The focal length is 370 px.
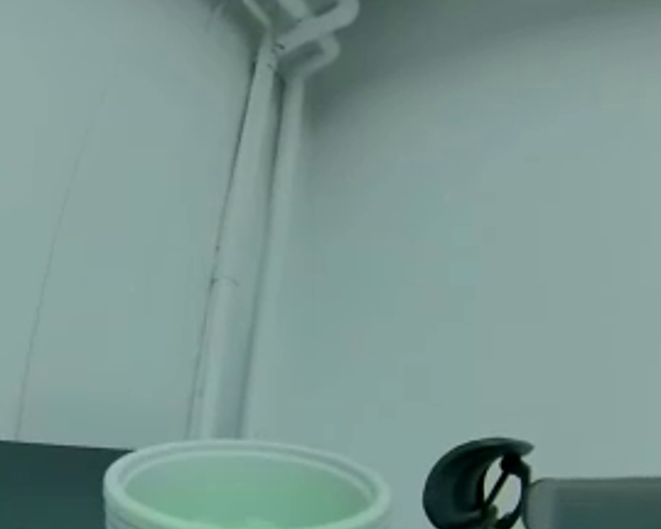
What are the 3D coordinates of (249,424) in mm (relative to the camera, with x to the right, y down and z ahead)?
(-255, 509, 1105)

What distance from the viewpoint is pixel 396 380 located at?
1184mm

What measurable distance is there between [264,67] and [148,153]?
2.464 ft

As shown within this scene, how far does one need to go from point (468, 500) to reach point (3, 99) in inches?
52.60

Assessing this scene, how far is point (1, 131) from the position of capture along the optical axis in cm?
72.0

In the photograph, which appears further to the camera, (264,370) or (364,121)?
(364,121)

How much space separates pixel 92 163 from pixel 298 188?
0.928 meters

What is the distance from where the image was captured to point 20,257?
701 millimetres

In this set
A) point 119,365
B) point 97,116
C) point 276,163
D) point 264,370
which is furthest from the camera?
point 276,163

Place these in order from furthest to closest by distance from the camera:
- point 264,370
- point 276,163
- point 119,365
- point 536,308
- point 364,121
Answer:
point 364,121 > point 276,163 > point 264,370 > point 536,308 > point 119,365

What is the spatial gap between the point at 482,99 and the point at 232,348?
1.329m

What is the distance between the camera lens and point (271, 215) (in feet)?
4.874

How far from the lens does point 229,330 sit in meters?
1.130

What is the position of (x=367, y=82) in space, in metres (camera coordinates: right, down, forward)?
(0.193, -0.881, 1.879)

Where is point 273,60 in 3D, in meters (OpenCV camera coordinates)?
(-0.212, -0.907, 1.660)

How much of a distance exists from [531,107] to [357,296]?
95.0cm

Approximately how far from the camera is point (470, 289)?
1207mm

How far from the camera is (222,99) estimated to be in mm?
1427

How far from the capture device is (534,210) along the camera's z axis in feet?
3.995

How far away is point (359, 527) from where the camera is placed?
0.065 meters

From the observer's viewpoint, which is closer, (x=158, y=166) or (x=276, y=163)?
(x=158, y=166)

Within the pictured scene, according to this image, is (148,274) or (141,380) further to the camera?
(148,274)

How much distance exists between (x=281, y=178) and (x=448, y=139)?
65.4 cm
